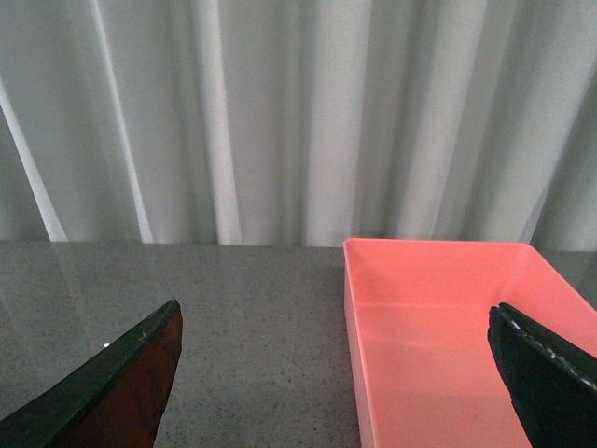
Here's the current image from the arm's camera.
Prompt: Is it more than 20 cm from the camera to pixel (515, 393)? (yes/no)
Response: no

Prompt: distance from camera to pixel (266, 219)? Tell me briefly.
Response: I'd say 66.0 cm.

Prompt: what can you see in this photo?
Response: a pinkish-red plastic bin, a grey curtain, a dark grey surface and two dark gripper fingers.

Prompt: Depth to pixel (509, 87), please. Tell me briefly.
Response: 54.6 cm, roughly.

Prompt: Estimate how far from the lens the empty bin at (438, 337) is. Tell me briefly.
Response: About 47.7 cm.

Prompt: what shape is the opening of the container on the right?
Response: rectangular

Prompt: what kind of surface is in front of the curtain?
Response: it's a dark grey, speckled flat surface.

